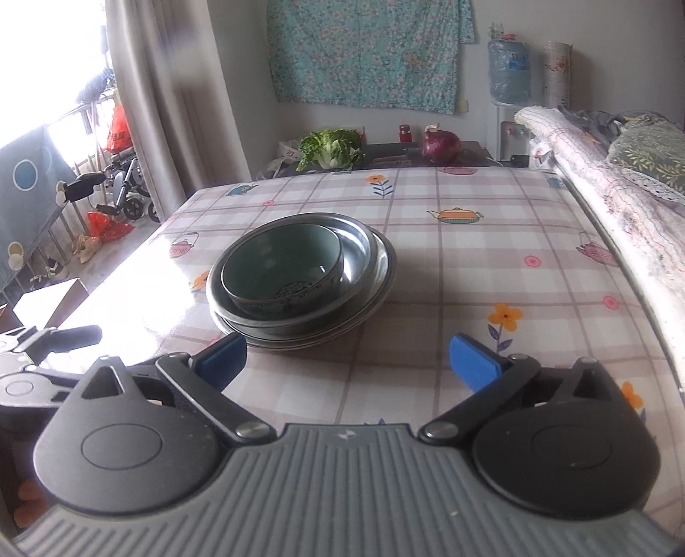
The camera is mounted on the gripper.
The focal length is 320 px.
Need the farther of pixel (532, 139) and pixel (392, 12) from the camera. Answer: pixel (392, 12)
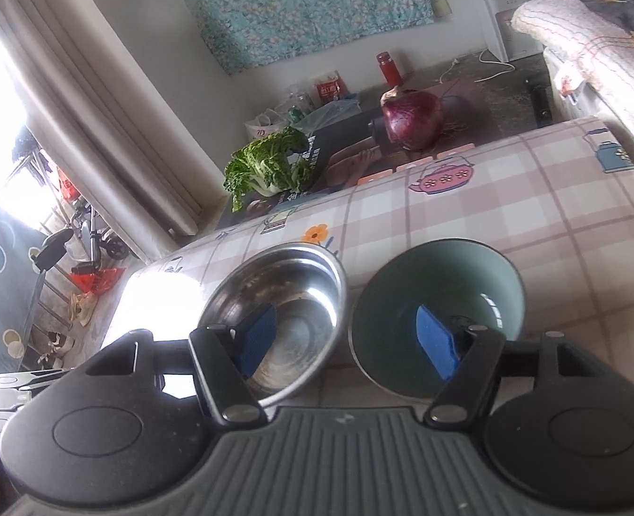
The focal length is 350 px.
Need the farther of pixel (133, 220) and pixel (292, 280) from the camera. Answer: pixel (133, 220)
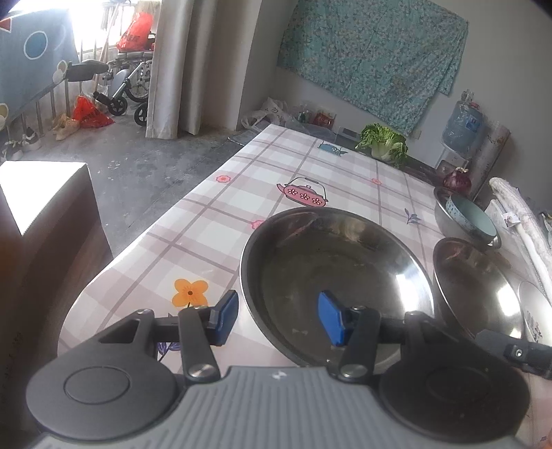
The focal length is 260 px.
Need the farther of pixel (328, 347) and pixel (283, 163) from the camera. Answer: pixel (283, 163)
